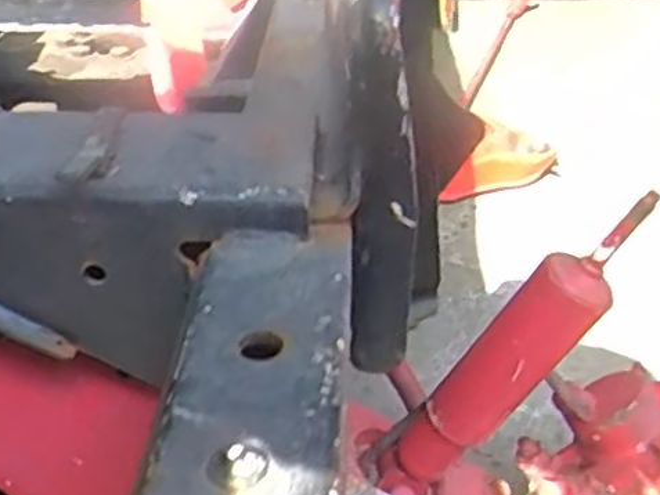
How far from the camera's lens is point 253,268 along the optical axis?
291 millimetres

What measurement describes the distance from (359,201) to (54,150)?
117 mm

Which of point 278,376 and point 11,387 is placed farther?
point 11,387

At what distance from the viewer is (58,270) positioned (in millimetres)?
312

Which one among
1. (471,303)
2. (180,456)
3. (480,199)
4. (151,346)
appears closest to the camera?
(180,456)

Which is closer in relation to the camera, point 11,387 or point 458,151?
point 11,387

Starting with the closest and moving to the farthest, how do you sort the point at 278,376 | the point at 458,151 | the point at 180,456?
1. the point at 180,456
2. the point at 278,376
3. the point at 458,151

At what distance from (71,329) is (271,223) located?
0.095m

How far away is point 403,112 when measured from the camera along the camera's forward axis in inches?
11.66

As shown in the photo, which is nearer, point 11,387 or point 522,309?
point 11,387

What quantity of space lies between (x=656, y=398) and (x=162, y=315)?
0.506 m

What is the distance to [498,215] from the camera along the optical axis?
1599mm

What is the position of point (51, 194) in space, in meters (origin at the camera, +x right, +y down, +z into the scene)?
(-0.101, -0.019, 0.300)

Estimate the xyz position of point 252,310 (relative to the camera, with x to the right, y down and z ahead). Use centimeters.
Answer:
(-2.5, 2.0, 27.1)

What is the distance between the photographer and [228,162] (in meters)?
0.312

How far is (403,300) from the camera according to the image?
1.111ft

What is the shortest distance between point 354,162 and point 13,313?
144 mm

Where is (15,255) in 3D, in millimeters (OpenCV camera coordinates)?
(-117, 3, 309)

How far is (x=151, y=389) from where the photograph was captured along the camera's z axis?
0.353m

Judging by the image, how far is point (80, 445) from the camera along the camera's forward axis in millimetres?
352

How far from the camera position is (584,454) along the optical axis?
71.1 cm

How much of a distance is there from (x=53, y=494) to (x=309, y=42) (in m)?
0.265

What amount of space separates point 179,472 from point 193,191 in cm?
11.4
